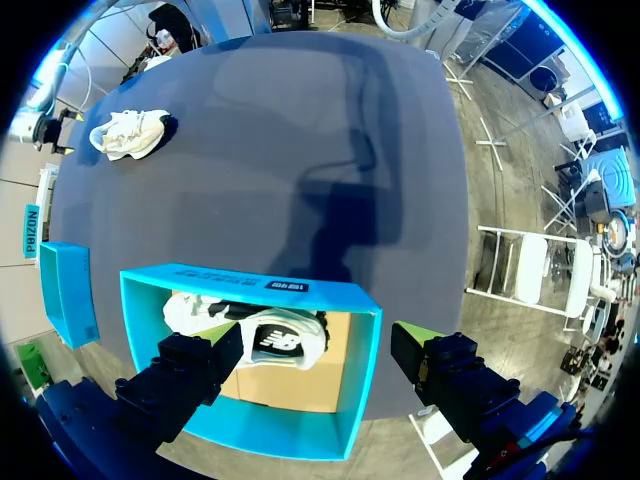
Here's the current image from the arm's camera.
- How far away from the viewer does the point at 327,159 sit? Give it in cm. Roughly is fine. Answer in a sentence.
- Its depth is about 35 cm.
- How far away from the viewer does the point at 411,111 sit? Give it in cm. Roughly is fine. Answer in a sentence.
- Its depth is about 35 cm.
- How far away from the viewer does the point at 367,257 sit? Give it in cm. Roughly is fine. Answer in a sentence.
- Its depth is about 35 cm.
